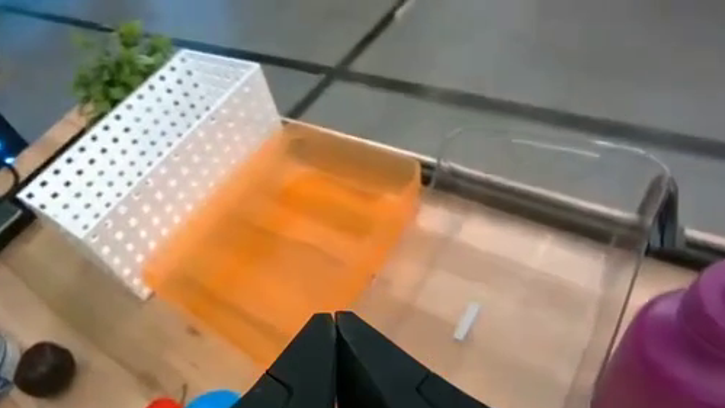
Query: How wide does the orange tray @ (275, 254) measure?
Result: 266mm
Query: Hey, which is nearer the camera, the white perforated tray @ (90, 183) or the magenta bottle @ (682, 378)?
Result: The magenta bottle, it seems.
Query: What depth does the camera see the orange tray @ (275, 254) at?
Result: Its depth is about 534mm.
